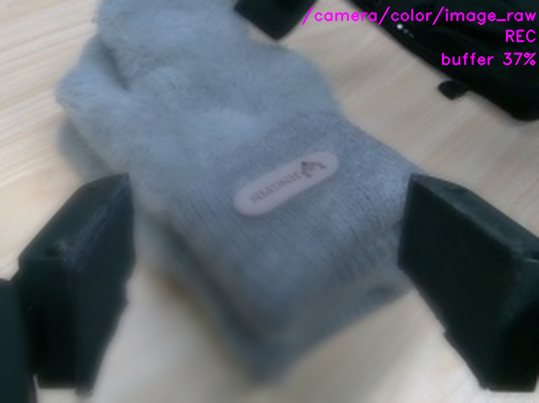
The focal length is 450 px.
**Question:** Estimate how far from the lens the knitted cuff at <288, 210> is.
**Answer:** 5.9 inches

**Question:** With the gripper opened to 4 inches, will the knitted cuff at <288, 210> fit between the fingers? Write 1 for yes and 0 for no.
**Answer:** 1

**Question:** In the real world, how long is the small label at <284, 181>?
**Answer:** 1.6 inches

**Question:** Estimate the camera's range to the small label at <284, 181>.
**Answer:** 6.1 inches

